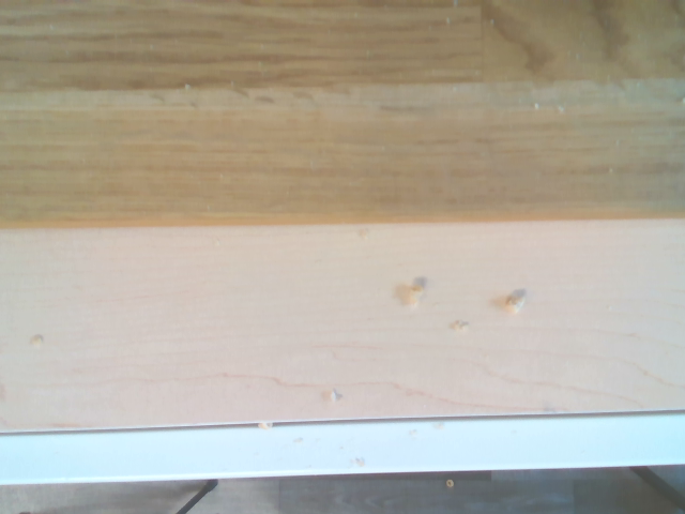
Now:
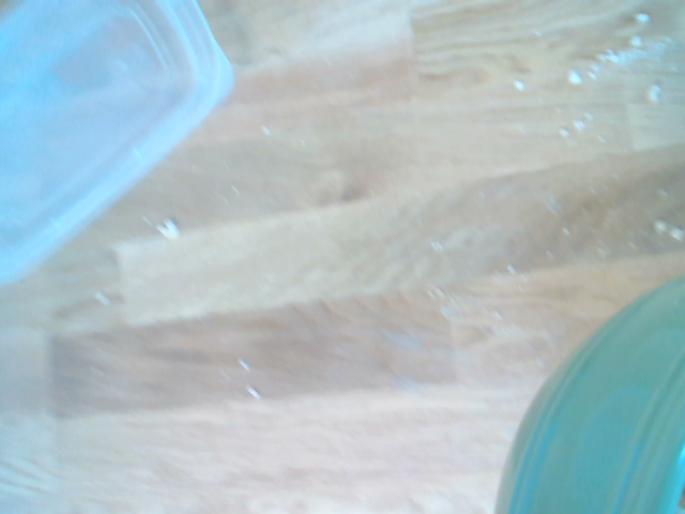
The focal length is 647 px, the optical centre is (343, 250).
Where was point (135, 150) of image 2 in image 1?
out of view
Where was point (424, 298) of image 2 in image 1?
out of view
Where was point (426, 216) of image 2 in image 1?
out of view
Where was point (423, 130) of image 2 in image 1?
out of view
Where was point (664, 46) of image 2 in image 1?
out of view
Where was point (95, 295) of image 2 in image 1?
out of view
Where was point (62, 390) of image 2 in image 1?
out of view
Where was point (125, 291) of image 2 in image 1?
out of view
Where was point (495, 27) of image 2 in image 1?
out of view
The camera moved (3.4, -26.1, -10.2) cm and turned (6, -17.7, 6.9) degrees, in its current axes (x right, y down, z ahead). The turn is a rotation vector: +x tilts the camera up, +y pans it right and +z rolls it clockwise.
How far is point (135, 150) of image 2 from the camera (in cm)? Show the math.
In image 1: out of view, so can't triangulate
Depth by eye ≈ 39.2 cm
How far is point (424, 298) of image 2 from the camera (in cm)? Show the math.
In image 1: out of view, so can't triangulate
Depth by eye ≈ 32.7 cm
